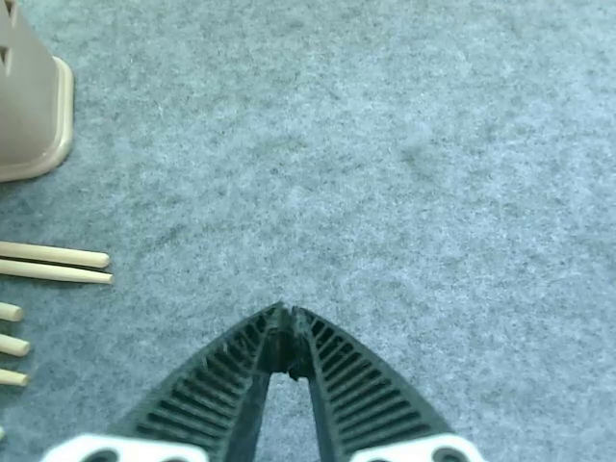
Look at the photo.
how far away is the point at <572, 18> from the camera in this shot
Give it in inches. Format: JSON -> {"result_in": 9.8}
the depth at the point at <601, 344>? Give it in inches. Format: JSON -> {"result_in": 6.6}
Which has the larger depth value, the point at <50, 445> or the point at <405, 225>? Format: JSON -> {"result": "point at <405, 225>"}
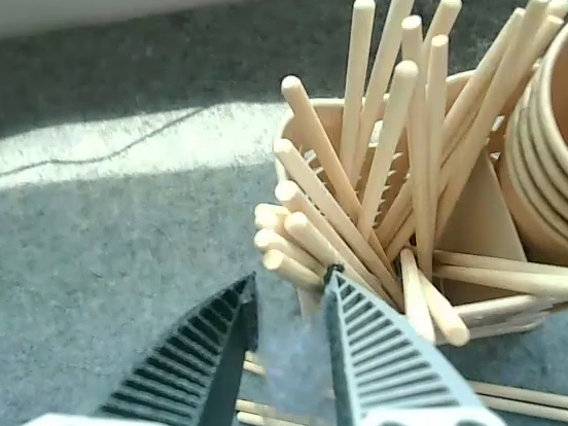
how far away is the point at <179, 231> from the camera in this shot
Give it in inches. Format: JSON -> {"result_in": 12.3}
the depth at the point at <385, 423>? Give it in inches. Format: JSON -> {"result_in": 3.0}
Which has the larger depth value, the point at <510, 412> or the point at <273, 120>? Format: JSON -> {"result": "point at <273, 120>"}
